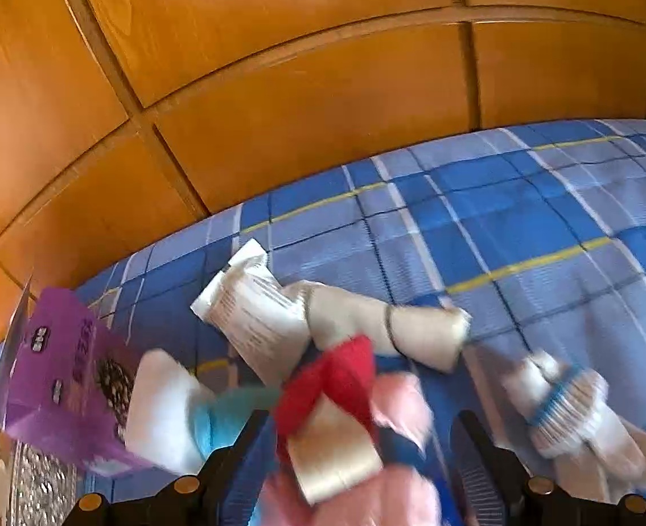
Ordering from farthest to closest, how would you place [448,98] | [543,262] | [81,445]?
[448,98]
[543,262]
[81,445]

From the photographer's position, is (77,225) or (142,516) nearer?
(142,516)

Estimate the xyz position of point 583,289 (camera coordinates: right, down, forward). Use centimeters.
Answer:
(19.5, 1.2, 21.1)

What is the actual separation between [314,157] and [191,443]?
35.6 centimetres

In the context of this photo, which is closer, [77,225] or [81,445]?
[81,445]

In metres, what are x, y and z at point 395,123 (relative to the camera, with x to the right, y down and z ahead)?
(0.085, -0.177, 0.409)

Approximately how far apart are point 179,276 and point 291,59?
0.267m

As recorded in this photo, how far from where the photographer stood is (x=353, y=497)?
0.112m

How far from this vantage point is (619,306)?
19.0cm

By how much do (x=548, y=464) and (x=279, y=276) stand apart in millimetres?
260

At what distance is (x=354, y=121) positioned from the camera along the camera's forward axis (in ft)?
1.317

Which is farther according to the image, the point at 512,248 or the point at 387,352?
the point at 512,248

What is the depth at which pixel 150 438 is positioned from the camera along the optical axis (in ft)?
0.467

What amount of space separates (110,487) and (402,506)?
26.1 cm

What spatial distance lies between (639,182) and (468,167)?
0.676 ft

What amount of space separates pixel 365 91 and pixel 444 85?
0.322 feet

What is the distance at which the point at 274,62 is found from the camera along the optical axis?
0.340 m

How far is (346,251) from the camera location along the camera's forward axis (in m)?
0.309

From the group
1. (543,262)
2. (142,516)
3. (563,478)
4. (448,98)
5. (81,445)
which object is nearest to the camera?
(142,516)

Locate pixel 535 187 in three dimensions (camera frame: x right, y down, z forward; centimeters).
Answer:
(20.6, -8.3, 29.7)

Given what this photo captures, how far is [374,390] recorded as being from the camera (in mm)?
184

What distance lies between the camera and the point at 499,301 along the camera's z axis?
22.9cm

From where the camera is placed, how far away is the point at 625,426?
11.8cm
